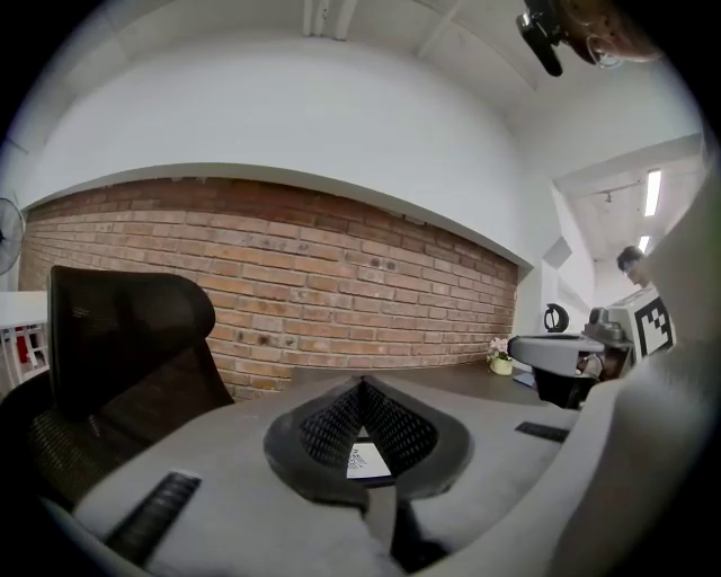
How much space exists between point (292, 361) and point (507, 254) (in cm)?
126.6

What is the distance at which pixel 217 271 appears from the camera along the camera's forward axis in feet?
1.68

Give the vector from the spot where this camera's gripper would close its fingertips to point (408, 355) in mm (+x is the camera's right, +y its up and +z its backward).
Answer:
(206, -249, -615)

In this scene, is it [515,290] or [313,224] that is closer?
[313,224]

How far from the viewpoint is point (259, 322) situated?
0.56 m

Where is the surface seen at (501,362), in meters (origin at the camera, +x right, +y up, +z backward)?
(0.705, -0.368, -0.668)

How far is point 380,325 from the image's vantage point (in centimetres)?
68.8

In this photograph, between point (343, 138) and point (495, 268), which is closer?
point (343, 138)

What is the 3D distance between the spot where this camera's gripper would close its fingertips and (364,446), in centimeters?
30.5

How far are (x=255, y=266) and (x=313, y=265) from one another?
21.7cm

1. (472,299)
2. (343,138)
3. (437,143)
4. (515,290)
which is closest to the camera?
(343,138)

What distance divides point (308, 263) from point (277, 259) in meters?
0.11

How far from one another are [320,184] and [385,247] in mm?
356

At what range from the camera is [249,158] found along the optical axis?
1.371ft

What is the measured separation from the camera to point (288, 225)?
59.0cm

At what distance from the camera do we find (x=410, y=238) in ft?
2.42

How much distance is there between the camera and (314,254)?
0.62 meters

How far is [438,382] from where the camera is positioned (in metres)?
0.59

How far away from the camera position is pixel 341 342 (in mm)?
642

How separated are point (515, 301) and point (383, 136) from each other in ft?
4.42

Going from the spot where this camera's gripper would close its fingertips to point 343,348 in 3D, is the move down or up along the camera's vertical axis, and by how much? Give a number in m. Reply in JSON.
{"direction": "down", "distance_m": 0.182}

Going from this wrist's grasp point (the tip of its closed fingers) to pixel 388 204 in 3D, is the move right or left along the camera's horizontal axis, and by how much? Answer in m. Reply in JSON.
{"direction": "right", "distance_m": 0.097}

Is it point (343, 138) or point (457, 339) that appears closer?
point (343, 138)

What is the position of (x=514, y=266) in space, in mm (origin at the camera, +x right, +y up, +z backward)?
(1139, 168, -1006)

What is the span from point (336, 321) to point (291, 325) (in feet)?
0.55

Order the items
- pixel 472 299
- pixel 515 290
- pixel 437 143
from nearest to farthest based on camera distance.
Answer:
pixel 437 143, pixel 472 299, pixel 515 290

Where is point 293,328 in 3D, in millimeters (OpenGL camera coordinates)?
(-249, -146, -590)
